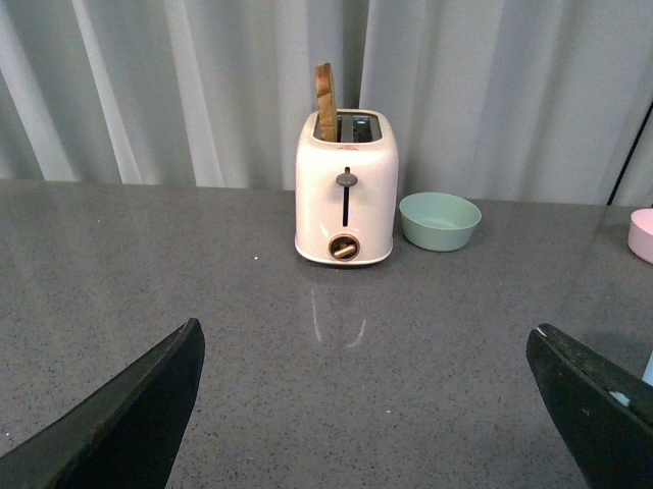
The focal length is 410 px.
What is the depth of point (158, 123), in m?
0.732
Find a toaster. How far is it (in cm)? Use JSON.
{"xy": [345, 178], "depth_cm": 44.8}
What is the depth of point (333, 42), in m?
0.617
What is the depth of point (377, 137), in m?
0.529
